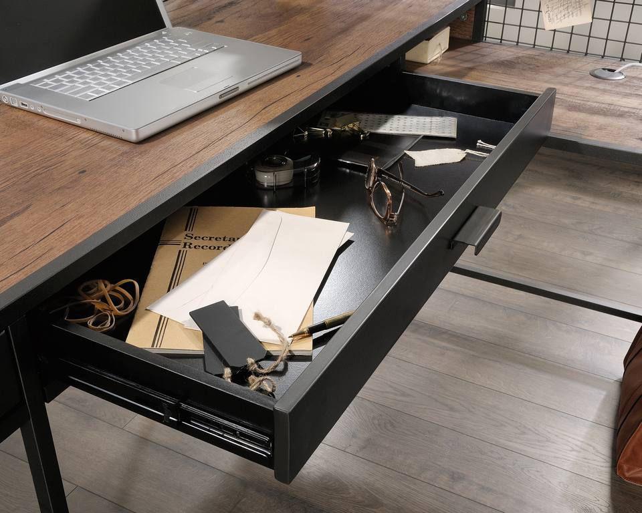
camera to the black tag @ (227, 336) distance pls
roughly 1.25 m
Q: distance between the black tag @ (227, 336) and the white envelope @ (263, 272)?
roughly 0.14 m
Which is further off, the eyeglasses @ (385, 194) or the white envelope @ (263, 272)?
the eyeglasses
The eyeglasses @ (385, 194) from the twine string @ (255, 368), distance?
roughly 0.45 m
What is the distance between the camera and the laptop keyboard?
roughly 1.54 m
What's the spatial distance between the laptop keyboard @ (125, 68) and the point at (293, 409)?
roughly 0.65 m
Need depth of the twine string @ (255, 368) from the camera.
roughly 1.23 m
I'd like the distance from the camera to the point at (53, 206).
roughly 1.26 m
